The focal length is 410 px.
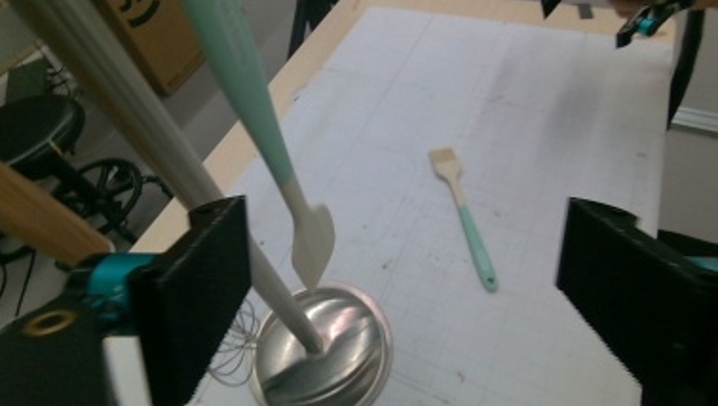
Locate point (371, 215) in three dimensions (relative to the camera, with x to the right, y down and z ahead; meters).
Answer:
(0.015, 0.015, 0.504)

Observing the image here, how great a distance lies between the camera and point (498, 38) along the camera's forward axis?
661 millimetres

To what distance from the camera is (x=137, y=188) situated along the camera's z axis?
1294mm

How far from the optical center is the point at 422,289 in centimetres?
44.1

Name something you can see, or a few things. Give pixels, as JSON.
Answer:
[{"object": "spatula", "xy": [245, 95]}]

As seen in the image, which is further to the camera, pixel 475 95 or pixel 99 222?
pixel 99 222

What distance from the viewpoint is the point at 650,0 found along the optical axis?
1.325 ft

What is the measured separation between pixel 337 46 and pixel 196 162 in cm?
59.9

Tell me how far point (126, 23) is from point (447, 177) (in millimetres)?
1500

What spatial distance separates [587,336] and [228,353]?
35.8cm

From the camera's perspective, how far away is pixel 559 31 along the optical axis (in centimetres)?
64.9

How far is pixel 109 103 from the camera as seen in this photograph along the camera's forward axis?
0.15 m

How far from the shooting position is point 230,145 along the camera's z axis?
0.63 meters

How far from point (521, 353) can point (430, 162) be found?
254 mm

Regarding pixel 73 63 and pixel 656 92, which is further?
pixel 656 92

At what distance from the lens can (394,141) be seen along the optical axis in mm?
567

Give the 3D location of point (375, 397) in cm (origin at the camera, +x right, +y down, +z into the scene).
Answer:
(1.5, 18.2, 38.6)

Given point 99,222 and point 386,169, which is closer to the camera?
point 386,169
